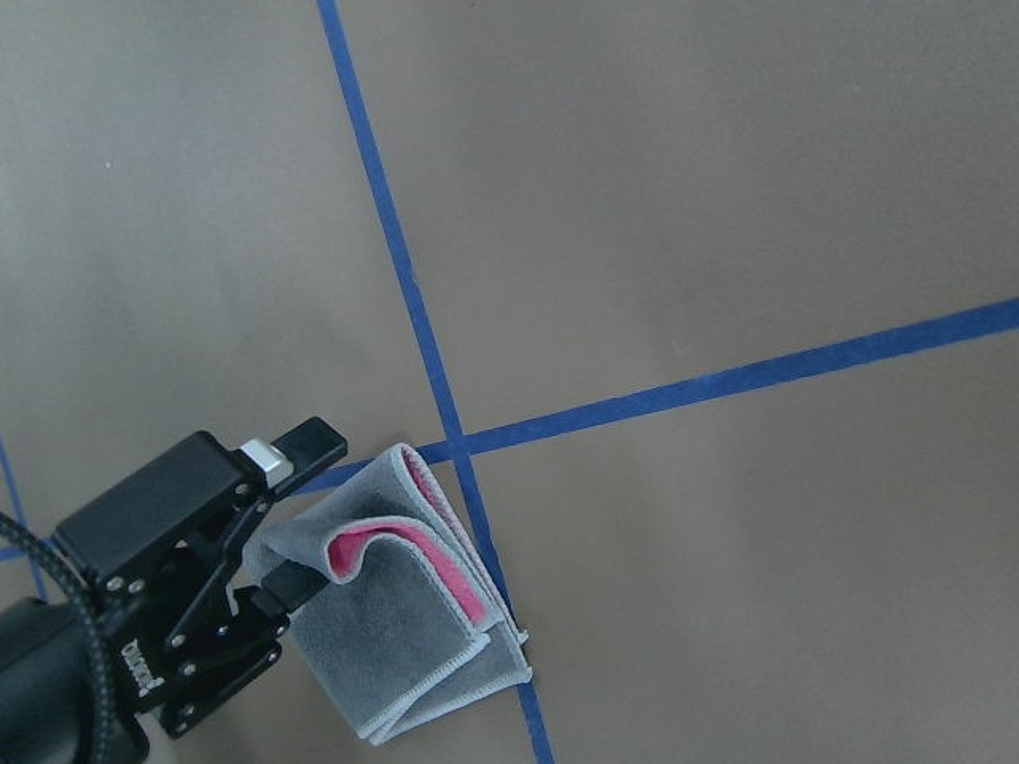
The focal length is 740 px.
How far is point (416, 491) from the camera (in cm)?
35.6
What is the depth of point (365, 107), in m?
0.35
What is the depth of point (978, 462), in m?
0.26
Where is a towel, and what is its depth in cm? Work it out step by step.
Position in the image: (411, 637)
Edges: (325, 499), (458, 707)
Size in the image = √((458 - 325)² + (707 - 499)²) = 247 px
True size ≈ 12.4 cm
Distance from the camera = focal length × true size / size in the image = 740 × 12.4 / 247 = 37.1 cm
